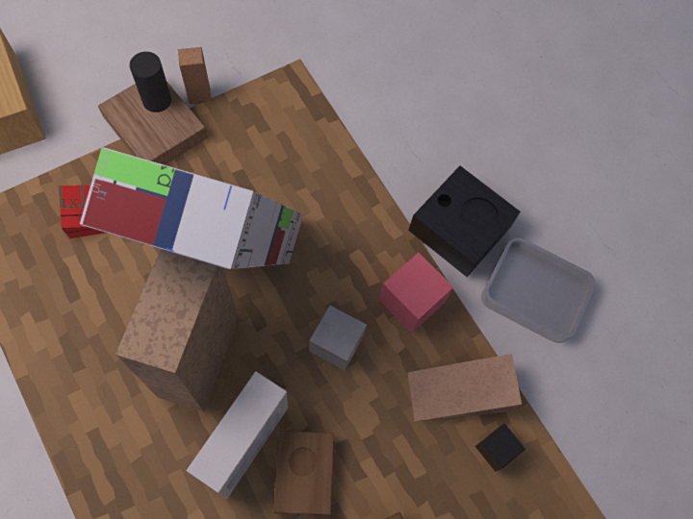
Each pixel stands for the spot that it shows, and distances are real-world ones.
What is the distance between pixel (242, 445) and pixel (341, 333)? 0.12 m
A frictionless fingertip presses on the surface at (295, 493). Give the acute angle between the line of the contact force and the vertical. 0 deg
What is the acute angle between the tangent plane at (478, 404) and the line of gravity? 67 deg
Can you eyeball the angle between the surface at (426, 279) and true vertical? 90 deg
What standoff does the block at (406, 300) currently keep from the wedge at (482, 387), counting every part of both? 0.03 m
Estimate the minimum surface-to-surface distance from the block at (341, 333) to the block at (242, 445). 0.05 m
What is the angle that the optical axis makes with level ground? 68 deg
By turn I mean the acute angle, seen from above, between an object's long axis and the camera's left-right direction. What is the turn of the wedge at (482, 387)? 6 deg
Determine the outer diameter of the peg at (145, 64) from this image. 0.03 m
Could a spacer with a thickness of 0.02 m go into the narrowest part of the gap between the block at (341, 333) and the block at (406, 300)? yes
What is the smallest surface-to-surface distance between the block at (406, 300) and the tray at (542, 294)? 0.03 m
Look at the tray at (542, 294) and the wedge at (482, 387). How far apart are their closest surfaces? 0.04 m
